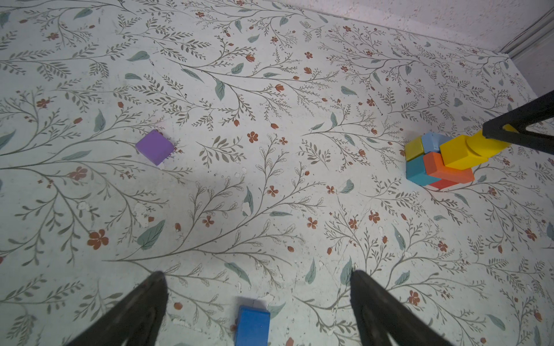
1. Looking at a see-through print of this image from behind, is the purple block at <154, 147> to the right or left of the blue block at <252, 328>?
Right.
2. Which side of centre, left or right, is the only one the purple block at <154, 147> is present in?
Left.
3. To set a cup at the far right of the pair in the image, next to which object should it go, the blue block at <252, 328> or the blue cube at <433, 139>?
The blue cube.
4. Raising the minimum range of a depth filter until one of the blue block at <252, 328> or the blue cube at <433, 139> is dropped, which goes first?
The blue block.
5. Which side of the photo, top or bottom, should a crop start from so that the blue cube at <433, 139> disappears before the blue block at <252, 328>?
Top.
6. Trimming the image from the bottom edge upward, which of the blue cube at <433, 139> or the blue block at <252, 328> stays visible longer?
The blue cube.
